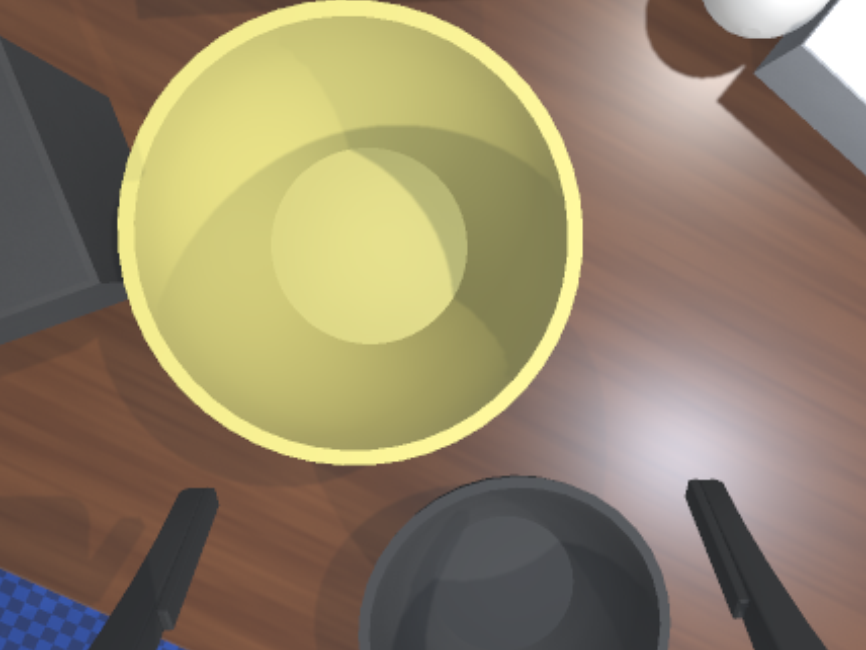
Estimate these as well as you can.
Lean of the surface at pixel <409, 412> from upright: 19 deg
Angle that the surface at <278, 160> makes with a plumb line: 29 deg
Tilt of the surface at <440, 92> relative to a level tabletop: 69 deg
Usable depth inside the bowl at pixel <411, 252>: 5 centimetres
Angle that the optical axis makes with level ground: 86 deg
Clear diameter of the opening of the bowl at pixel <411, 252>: 10 centimetres
